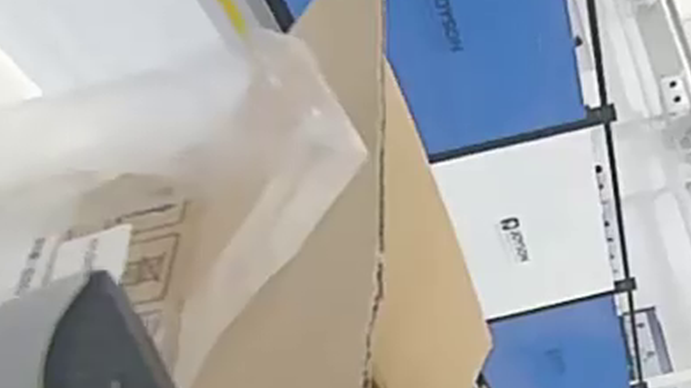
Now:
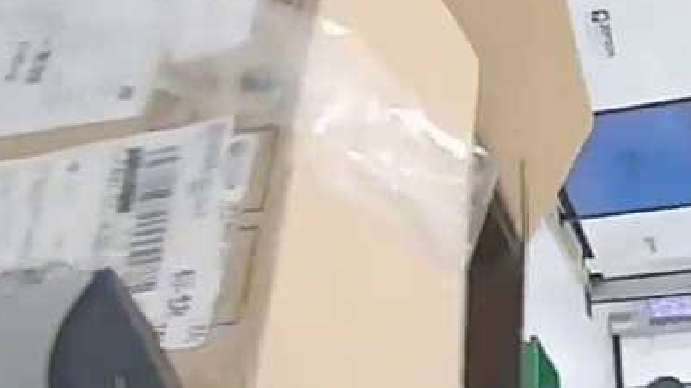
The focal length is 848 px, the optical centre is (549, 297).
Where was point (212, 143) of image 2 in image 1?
out of view
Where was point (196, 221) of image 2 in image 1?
out of view
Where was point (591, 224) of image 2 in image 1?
out of view
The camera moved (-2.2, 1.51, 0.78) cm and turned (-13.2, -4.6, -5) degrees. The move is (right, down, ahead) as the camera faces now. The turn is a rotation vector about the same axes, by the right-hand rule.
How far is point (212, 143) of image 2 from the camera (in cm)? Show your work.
Match in image 1: out of view, so can't triangulate
Depth: about 26.8 cm
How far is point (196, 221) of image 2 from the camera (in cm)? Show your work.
Match in image 1: out of view, so can't triangulate
Depth: about 25.6 cm
